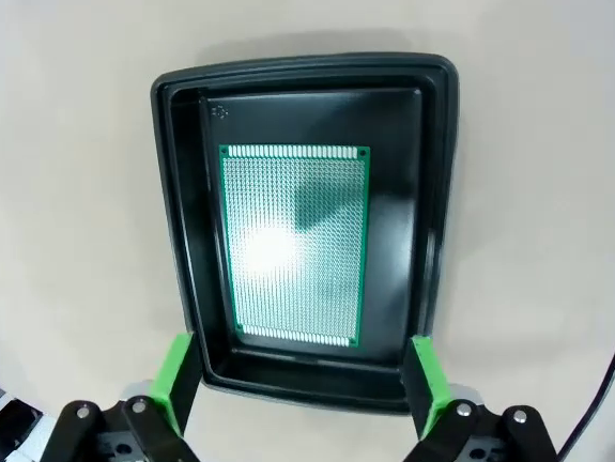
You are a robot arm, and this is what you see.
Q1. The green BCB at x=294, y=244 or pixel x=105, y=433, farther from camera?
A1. the green BCB at x=294, y=244

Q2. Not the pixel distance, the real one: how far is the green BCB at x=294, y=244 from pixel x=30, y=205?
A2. about 22.1 cm

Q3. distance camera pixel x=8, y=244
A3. about 27.6 cm

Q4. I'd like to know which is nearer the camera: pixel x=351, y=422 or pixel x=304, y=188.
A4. pixel x=304, y=188

